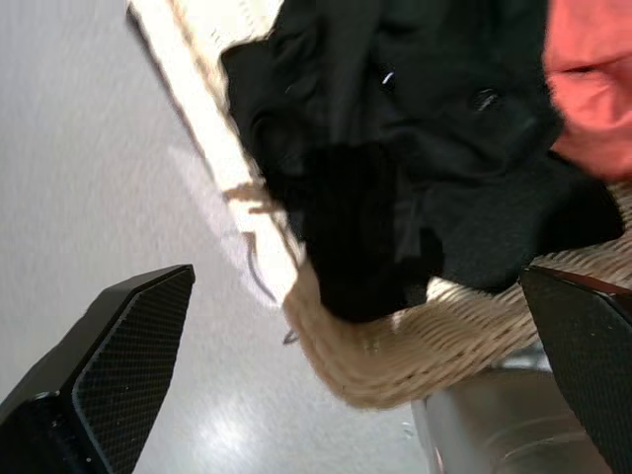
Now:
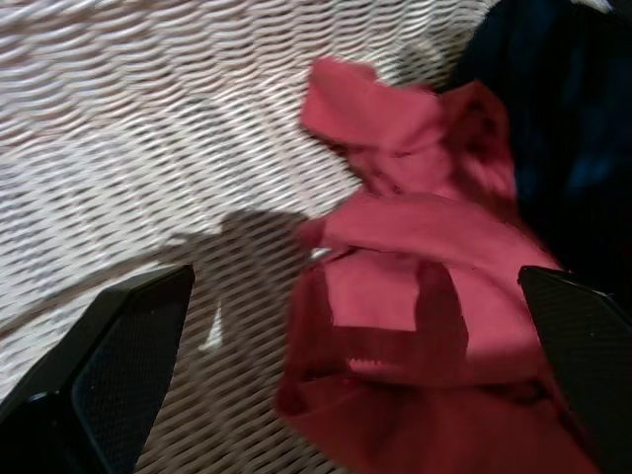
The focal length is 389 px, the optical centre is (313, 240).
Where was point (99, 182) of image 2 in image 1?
out of view
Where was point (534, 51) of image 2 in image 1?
out of view
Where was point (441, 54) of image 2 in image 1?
out of view
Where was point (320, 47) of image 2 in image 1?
out of view
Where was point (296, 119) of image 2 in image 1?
out of view
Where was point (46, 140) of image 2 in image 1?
out of view
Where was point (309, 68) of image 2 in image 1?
out of view
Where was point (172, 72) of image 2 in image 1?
out of view
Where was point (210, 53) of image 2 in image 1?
out of view
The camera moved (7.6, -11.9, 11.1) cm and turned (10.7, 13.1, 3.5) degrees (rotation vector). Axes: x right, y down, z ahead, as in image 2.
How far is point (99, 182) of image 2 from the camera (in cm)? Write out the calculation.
Match in image 1: out of view, so can't triangulate
Depth ≈ 19.3 cm
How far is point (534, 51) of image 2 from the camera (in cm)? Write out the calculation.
Match in image 1: out of view, so can't triangulate
Depth ≈ 20.6 cm
